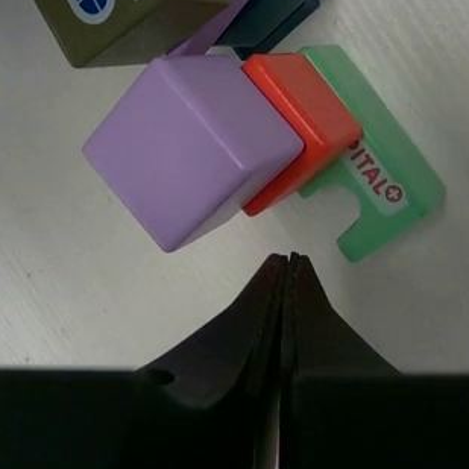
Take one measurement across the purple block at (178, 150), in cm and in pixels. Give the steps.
Real span ≈ 3.9 cm
Edge pixels: (120, 199), (255, 86)
Apparent span = √((255 - 120)² + (199 - 86)²) = 176 px
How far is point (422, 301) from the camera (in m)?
0.204
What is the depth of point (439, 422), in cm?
3.2
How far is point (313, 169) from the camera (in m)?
0.150
